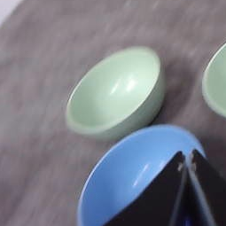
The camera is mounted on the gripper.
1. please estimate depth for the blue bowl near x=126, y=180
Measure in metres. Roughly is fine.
about 0.44 metres
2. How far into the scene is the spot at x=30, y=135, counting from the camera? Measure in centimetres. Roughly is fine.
about 65 centimetres
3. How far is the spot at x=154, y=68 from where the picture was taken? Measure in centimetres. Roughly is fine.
about 50 centimetres
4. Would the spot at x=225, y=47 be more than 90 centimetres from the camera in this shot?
no
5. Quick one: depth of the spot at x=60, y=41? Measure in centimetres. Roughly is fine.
about 81 centimetres
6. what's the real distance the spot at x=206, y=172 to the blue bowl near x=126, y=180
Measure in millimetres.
about 333 millimetres
